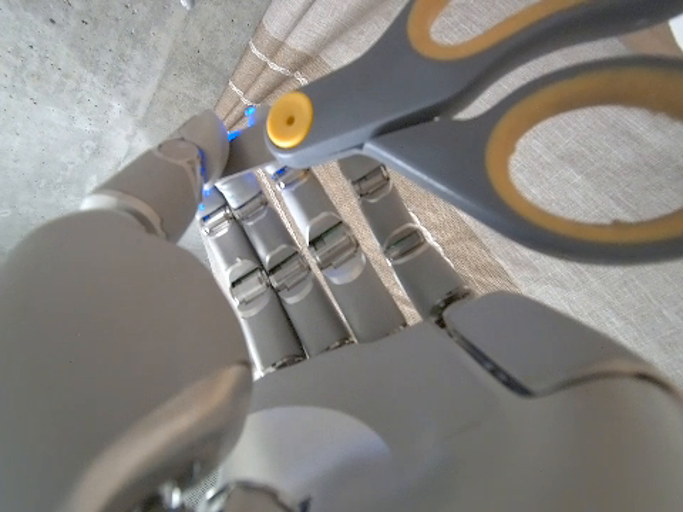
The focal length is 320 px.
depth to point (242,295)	0.11 meters
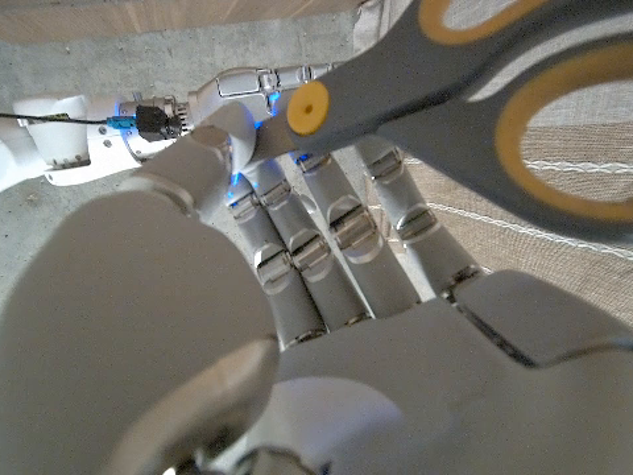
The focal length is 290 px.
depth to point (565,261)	0.47 meters
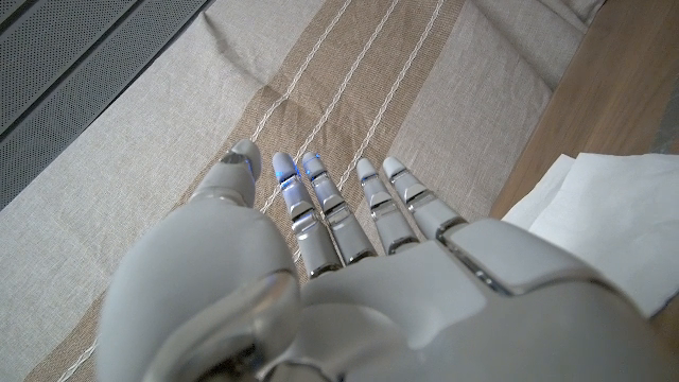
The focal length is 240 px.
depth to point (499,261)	0.06 meters
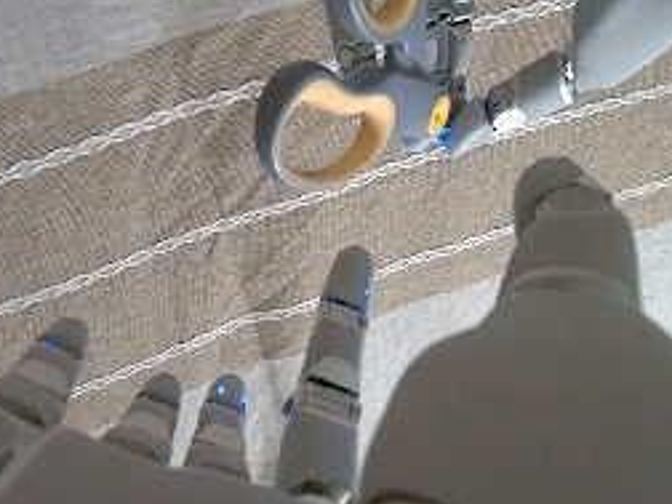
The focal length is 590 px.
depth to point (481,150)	0.66 meters
